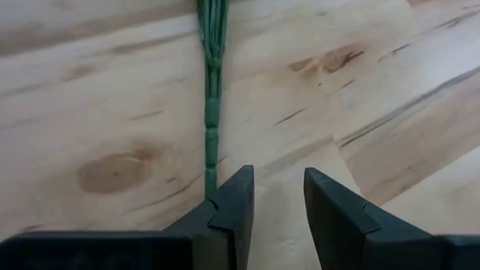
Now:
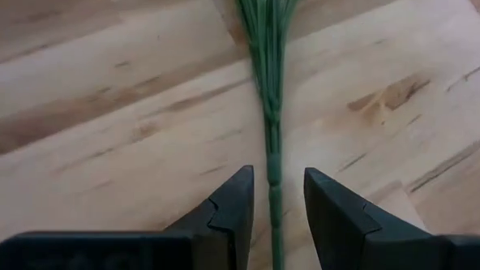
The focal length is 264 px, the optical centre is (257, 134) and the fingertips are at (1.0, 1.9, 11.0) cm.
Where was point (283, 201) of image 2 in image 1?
[220, 146]
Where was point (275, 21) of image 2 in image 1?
out of view
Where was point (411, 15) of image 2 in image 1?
out of view
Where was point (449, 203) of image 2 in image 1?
[375, 159]
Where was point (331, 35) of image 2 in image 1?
[276, 1]
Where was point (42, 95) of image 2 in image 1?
out of view
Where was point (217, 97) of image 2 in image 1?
[160, 46]
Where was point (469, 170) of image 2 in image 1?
[394, 130]
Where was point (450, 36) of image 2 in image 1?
[381, 16]
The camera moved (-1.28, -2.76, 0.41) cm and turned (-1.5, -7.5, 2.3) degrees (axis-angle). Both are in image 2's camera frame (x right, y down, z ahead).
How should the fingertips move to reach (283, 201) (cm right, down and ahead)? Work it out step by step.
Match in image 1: (220, 146)
Lens distortion: small
Corrected for the turn = (220, 146) rotated by (1.5, 7.5, -2.3) degrees = (255, 140)
Shift in y = 140 − 201 = -61 px
Pixels from centre = 140 − 134 = 6 px
Depth = (focal length × move down − pixels from centre × move ahead) ÷ shift = (264 × (-2.76) − 6 × 0.41) ÷ (-61) = (-728.64 − 2.46) ÷ (-61) = -731.1 ÷ (-61) = 12.0 cm
Right of the camera = (x − centre x) × depth ÷ focal length = (283 − 257) × 12.0 ÷ 264 = 1.2 cm
Down from the camera = (y − centre y) × depth ÷ focal length = (201 − 134) × 12.0 ÷ 264 = 3.0 cm
Offset = (right, down, depth) − fingertips = (1.2, 3.0, 12.0) − (1.0, 1.9, 11.0) = (0.2, 1.1, 1.0) cm
Between the fingers? maybe
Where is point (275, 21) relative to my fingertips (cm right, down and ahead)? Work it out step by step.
Match in image 1: out of view, so can't triangulate
Estimated depth ≈ 13.5 cm
Right of the camera = (x − centre x) × depth ÷ focal length = (275 − 257) × 13.5 ÷ 264 = 0.9 cm
Down from the camera = (y − centre y) × depth ÷ focal length = (21 − 134) × 13.5 ÷ 264 = -5.8 cm
Offset = (right, down, depth) − fingertips = (0.9, -5.8, 13.5) − (1.0, 1.9, 11.0) = (-0.1, -7.7, 2.5) cm
Between the fingers? no
